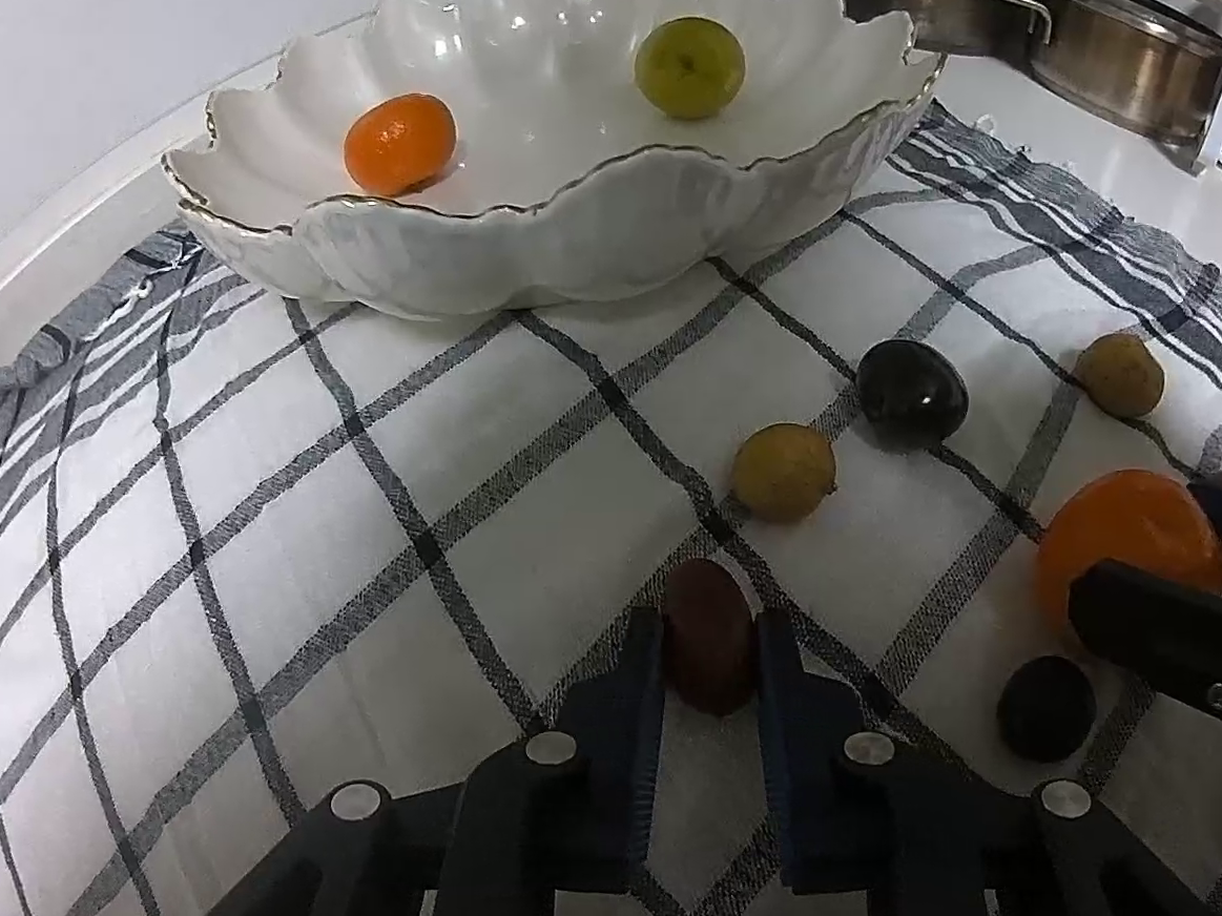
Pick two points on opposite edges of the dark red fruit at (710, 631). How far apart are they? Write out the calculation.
Physical span ≈ 3.2 cm
Edges: (708, 558), (713, 716)
Span in the image = √((713 − 708)² + (716 − 558)²) = 158 px
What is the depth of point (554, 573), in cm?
14.0
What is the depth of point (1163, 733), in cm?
11.3
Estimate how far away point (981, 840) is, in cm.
6.4
